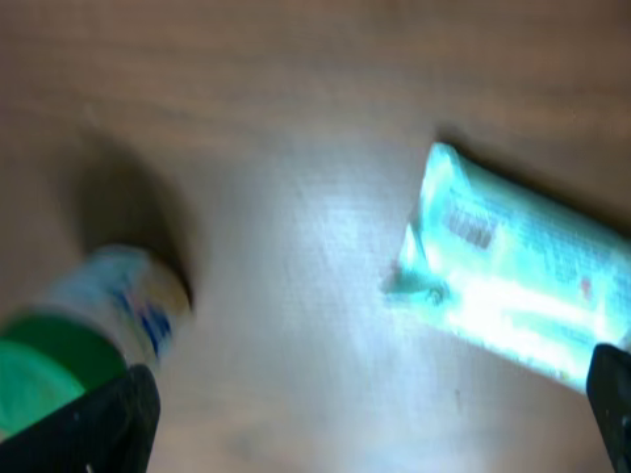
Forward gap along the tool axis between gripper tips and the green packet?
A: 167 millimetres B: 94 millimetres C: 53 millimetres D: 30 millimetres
B
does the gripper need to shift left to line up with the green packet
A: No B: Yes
A
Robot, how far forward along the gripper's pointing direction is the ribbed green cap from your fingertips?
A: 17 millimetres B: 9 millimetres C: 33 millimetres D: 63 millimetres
D
